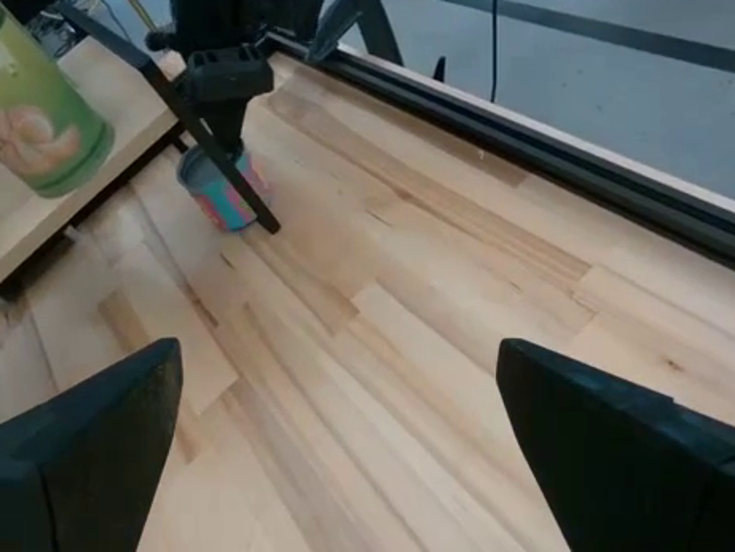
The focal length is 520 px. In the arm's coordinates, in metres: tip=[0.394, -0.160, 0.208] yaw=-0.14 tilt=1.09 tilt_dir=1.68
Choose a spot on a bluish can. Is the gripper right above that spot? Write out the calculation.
Bluish can: pixel (227, 209)
Spot straight below the gripper: (498, 543)
Gap right in the picture ≈ -0.156 m
Gap up in the picture ≈ 0.259 m
Picture right, in the arm's axes = (cos(yaw), sin(yaw)) = (cos(-0.14), sin(-0.14)) = (0.990, -0.140)
Picture up, in the arm's axes = (-sin(yaw), cos(yaw)) = (0.140, 0.990)
Move = gap right × picture right + gap up × picture up = -0.156 × (0.990, -0.140) + 0.259 × (0.140, 0.990) = (-0.118, 0.278) m
Target = tip + move = (0.394, -0.160) + (-0.118, 0.278) = (0.276, 0.118) m
Length of the move = √((-0.118)² + 0.278²) = 0.302 m
Lined up (within 0.02 m)? 0.302 ≥ 0.02, so no
